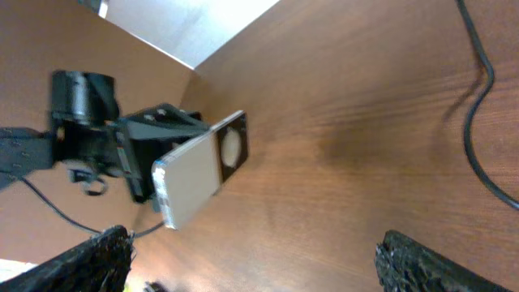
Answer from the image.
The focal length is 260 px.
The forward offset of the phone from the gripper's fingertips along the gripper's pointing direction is 153 mm.
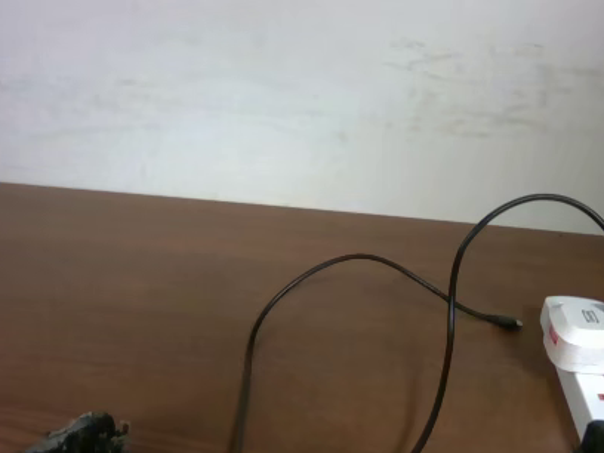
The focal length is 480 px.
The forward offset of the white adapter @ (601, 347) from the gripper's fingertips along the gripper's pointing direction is 206 mm.
